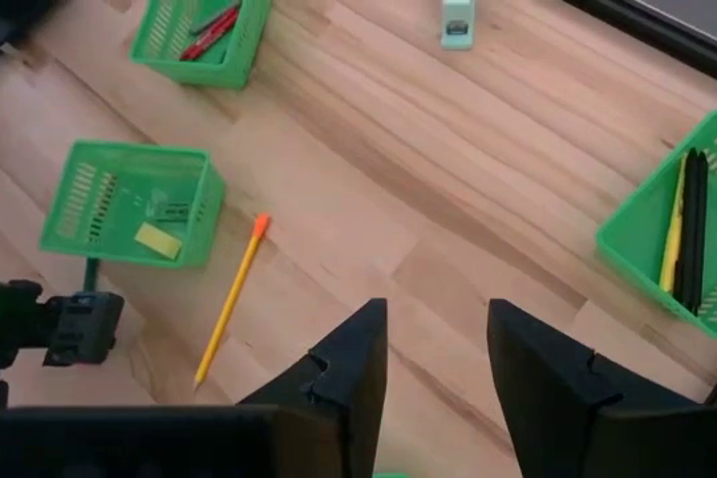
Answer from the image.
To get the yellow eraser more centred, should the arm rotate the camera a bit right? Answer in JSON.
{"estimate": "no"}

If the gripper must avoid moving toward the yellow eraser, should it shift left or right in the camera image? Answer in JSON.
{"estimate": "right"}

